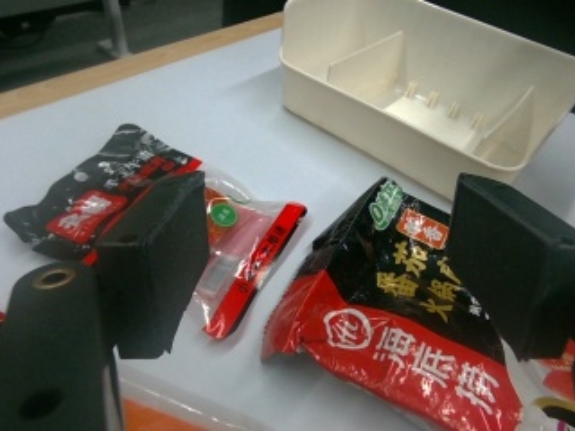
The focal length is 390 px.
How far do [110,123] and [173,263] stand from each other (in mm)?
296

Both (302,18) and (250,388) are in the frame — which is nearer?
(250,388)

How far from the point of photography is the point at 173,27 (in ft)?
6.59

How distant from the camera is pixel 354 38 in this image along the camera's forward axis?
16.07 inches

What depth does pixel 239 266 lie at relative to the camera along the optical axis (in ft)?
0.78

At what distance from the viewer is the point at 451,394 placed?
0.558ft

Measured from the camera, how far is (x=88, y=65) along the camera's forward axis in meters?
1.67

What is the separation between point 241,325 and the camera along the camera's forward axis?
219 millimetres

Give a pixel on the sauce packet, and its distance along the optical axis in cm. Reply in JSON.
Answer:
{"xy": [392, 331], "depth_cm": 19.5}

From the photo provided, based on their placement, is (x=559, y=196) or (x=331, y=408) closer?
(x=331, y=408)

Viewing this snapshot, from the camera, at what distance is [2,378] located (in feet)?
0.17

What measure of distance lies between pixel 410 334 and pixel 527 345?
12.0 centimetres

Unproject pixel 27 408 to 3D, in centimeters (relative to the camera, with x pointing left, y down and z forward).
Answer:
(3.1, 2.3, 4.8)

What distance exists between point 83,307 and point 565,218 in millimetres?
357

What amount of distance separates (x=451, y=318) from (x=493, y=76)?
0.831 feet

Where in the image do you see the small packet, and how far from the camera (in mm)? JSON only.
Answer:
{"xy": [234, 234], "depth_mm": 253}

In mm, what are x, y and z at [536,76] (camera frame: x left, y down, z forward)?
(-215, -120, 324)

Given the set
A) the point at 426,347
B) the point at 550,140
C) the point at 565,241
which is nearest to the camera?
the point at 565,241

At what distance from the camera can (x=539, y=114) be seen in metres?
0.33
